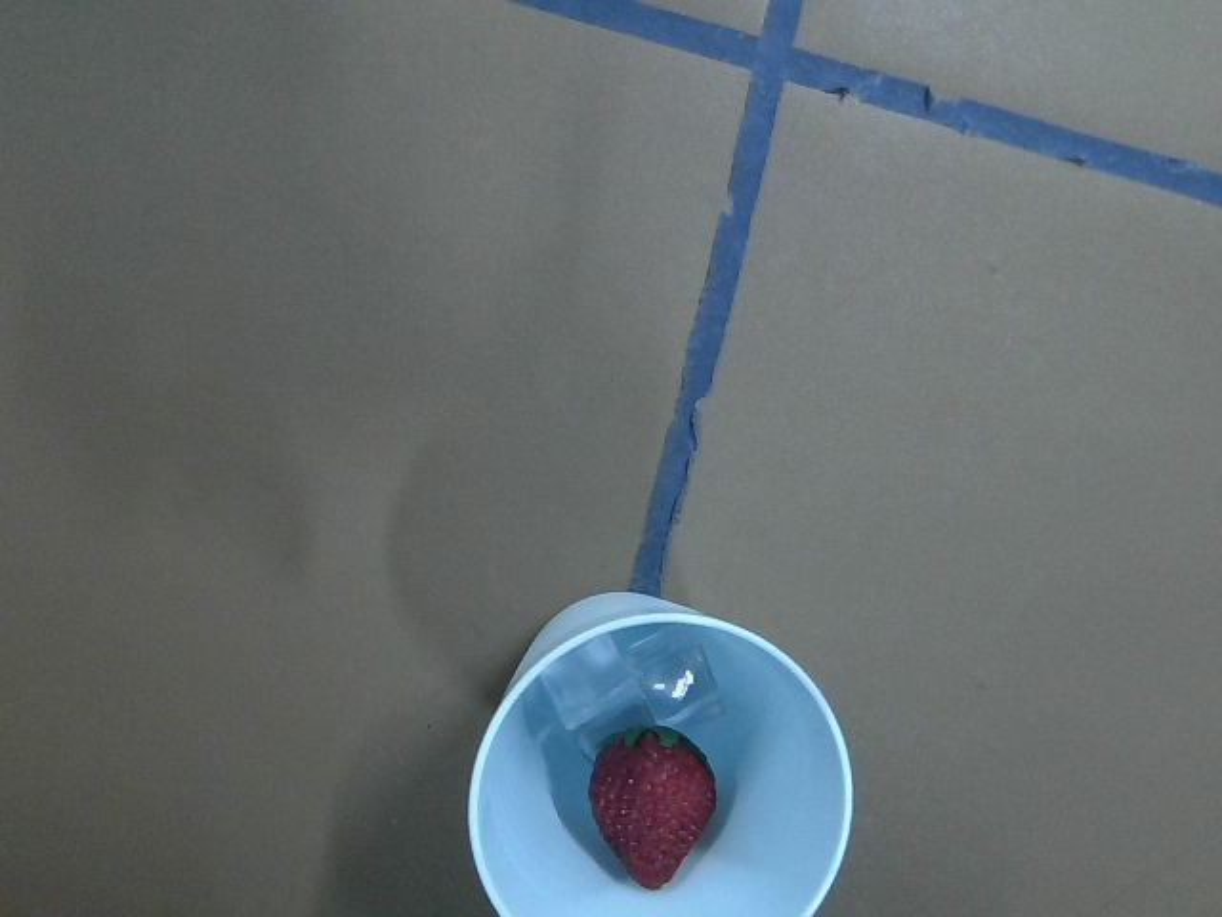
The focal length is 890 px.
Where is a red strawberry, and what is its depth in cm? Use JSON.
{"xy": [652, 782], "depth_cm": 23.4}
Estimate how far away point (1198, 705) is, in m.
0.279
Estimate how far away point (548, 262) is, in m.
0.254
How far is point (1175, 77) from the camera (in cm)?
27.1
